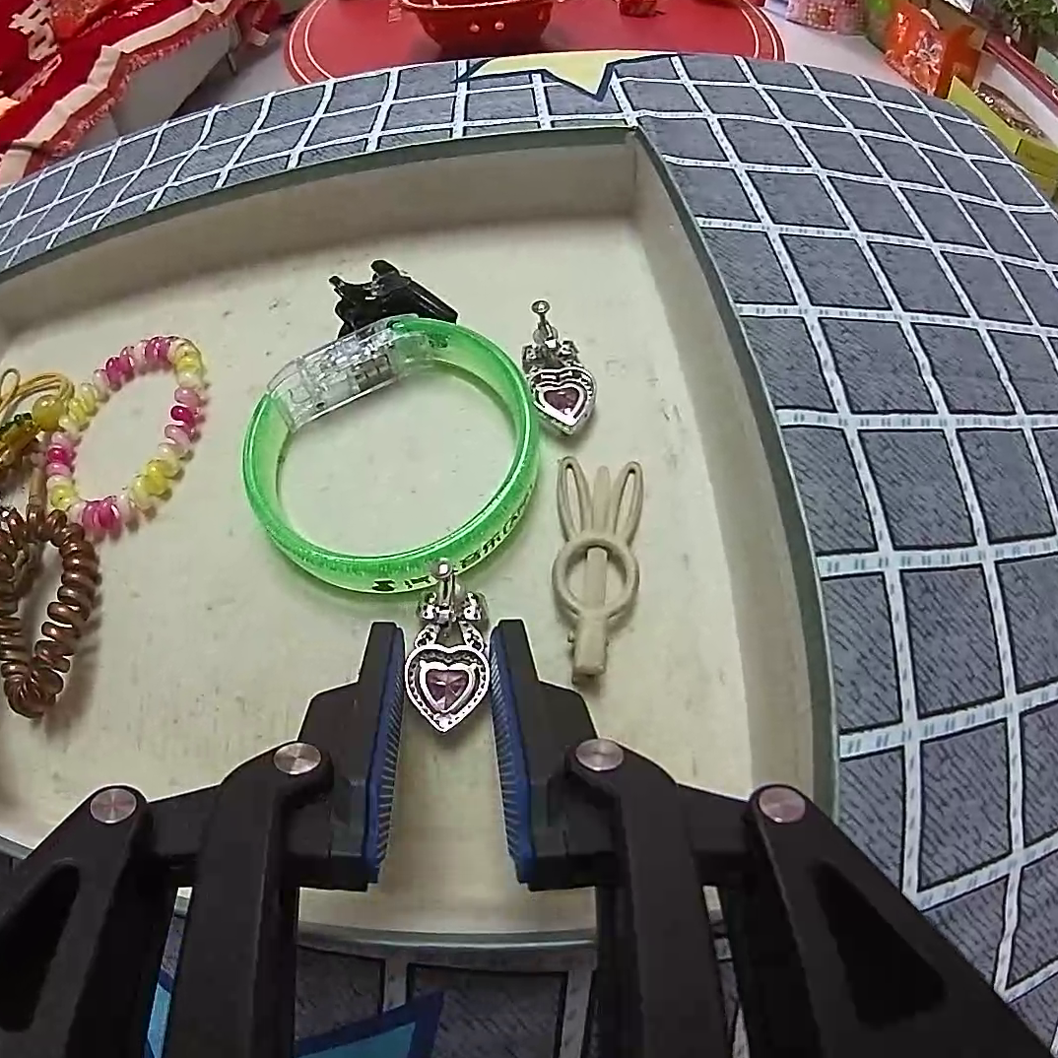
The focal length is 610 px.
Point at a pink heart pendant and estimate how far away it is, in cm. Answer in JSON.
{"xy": [449, 685], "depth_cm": 12.5}
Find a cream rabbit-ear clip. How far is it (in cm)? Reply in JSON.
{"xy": [597, 566], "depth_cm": 13.4}
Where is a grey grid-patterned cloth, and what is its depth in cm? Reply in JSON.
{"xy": [952, 409], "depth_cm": 13.7}
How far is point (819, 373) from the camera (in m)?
0.151
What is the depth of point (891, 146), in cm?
19.9
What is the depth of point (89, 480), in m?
0.175
